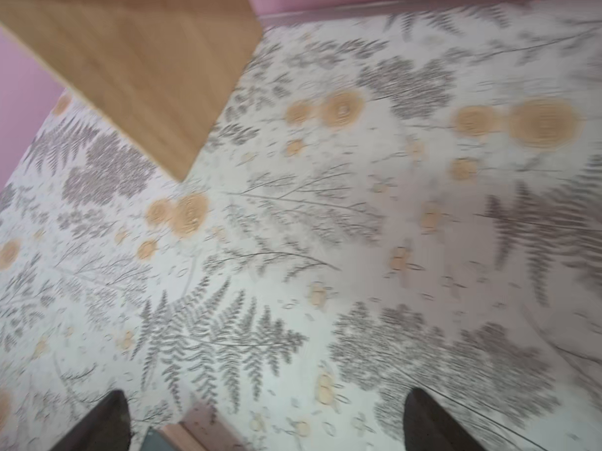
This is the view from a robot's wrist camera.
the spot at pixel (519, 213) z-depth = 0.231m
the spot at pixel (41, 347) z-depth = 0.313m
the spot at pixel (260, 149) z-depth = 0.323m
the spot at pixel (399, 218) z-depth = 0.253m
